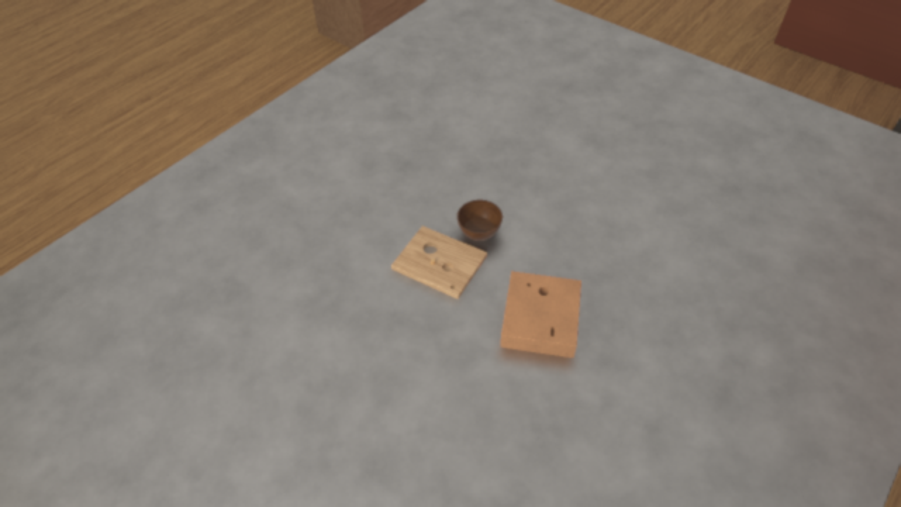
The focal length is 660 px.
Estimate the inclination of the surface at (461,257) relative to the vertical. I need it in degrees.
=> 90
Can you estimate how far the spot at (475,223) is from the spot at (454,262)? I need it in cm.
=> 8.9
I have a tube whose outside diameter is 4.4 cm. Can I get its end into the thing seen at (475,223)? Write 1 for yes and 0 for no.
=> 1
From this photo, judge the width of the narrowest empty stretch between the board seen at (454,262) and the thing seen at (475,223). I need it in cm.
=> 1.2
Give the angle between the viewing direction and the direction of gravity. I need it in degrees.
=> 39
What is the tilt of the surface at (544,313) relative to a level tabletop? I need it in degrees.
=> 0
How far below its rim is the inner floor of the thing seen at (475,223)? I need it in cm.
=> 2.7
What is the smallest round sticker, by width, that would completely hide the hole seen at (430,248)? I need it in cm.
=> 2.2
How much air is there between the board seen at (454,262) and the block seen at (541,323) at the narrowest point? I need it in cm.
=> 5.2
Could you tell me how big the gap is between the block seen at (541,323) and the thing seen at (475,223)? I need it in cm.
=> 7.7
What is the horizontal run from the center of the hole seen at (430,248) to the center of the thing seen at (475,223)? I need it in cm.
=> 8.5
